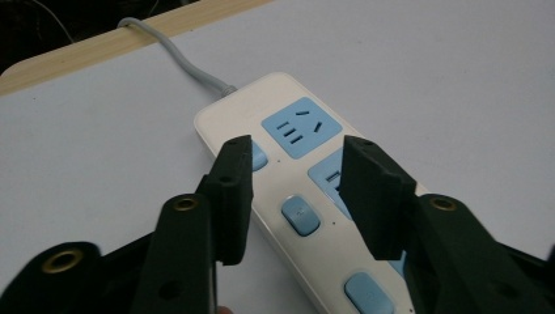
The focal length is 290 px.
**Question:** Tell me how wide the blue button @ (299, 213) is. I need it in m.
**Answer:** 0.011 meters

**Question:** Looking at this picture, how long is the blue button @ (299, 213)?
(1) 0.030 meters (2) 0.018 meters
**Answer:** 2

**Question:** Quick one: depth of the blue button @ (299, 213)?
(1) 0.055 meters (2) 0.084 meters (3) 0.193 meters (4) 0.127 meters
**Answer:** 4

**Question:** how far away is the power strip from the camera in this shot
(1) 0.082 meters (2) 0.165 meters (3) 0.020 meters (4) 0.041 meters
**Answer:** 2

